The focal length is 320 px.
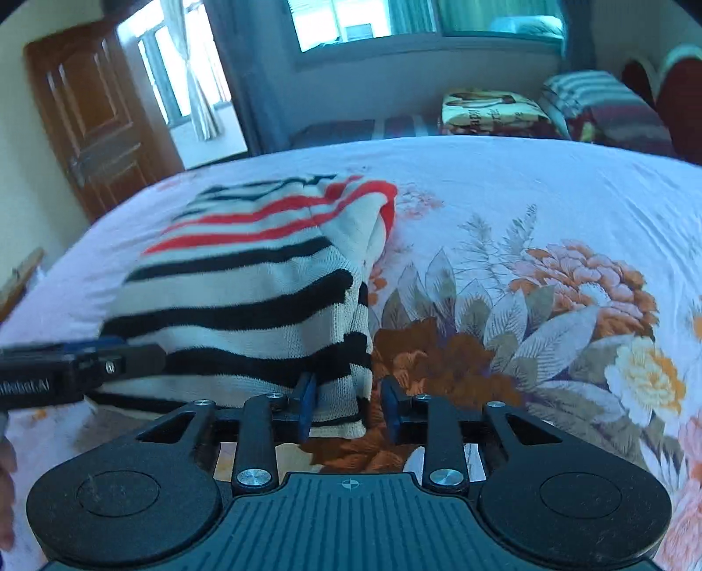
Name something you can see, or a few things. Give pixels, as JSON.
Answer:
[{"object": "brown wooden door", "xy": [88, 118]}]

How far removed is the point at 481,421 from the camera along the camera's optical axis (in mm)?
82

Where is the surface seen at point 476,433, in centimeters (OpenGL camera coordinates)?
(3.6, -3.7, -8.3)

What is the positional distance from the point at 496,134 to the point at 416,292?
1.175 metres

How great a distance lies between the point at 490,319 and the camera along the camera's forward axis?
0.191m

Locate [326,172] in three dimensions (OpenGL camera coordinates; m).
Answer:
(-0.031, 0.179, -0.426)

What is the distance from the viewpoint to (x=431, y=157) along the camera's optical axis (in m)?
0.404

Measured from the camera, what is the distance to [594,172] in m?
0.318

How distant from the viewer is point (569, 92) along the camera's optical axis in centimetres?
104.5

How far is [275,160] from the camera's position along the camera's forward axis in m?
0.520

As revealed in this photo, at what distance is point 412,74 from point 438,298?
1815 millimetres

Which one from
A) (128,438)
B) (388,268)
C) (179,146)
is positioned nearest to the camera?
(128,438)

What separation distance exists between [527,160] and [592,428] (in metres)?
0.374

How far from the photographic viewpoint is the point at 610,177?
0.302 metres

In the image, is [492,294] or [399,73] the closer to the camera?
[492,294]

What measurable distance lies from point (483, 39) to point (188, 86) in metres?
3.197

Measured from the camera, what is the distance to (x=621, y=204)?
0.846 ft

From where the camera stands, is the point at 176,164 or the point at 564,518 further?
the point at 176,164
